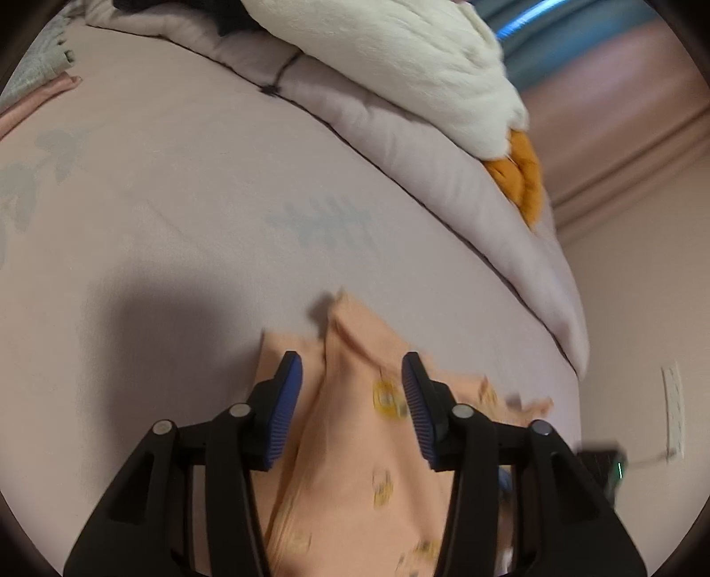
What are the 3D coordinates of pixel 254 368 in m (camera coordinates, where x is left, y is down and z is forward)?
(0.056, 0.045, 0.139)

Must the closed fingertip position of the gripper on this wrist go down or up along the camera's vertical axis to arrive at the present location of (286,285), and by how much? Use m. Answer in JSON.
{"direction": "up", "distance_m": 0.036}

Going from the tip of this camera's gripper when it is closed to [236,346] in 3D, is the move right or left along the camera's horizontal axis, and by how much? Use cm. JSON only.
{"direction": "left", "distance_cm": 6.6}

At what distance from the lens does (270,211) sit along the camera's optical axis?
18.6 cm

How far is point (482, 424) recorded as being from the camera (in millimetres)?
67

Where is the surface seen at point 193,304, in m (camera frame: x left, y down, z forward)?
(0.090, 0.009, 0.130)

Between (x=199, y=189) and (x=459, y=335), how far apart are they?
274 millimetres

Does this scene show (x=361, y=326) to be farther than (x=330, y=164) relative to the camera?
No

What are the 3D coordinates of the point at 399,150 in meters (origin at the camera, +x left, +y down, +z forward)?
(-0.050, -0.154, 0.273)

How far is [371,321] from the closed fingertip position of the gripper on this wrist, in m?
0.048

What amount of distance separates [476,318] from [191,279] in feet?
0.974

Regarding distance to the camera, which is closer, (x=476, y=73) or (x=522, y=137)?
(x=476, y=73)

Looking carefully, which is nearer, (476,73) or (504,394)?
(476,73)

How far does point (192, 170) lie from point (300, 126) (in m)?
0.139

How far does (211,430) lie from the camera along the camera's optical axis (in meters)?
0.063

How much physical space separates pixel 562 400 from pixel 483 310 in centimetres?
39.5

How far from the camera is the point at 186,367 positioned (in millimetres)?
115

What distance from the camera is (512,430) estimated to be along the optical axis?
66 millimetres

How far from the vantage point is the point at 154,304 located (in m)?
0.115

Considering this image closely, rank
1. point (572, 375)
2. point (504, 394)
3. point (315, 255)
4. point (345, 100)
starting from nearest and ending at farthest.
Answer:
point (315, 255), point (345, 100), point (504, 394), point (572, 375)

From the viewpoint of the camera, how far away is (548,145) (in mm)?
720

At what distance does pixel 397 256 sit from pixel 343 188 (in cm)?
8.4

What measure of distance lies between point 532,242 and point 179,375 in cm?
49.0

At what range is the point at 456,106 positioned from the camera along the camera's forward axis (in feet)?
0.799

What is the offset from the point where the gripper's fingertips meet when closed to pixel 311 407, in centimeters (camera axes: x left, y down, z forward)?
(2.4, 3.2, 0.8)

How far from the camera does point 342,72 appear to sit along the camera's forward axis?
0.216 m

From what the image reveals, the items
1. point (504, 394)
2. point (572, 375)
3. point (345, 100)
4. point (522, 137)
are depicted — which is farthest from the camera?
point (572, 375)
